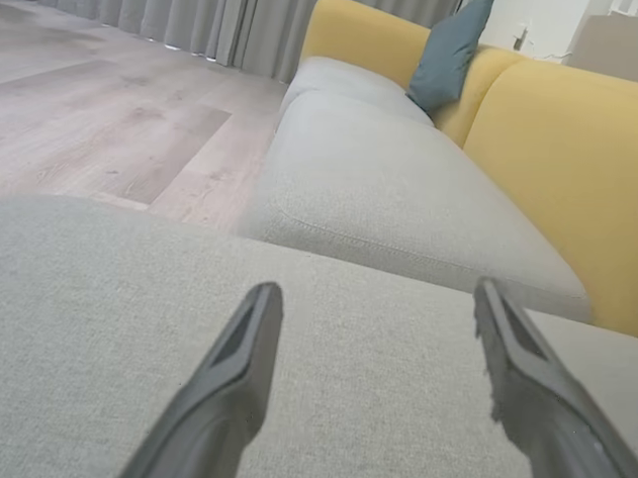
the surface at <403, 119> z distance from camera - 152cm
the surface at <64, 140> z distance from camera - 155cm
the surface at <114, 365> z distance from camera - 30cm
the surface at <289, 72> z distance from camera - 367cm
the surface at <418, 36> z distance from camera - 269cm
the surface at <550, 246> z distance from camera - 89cm
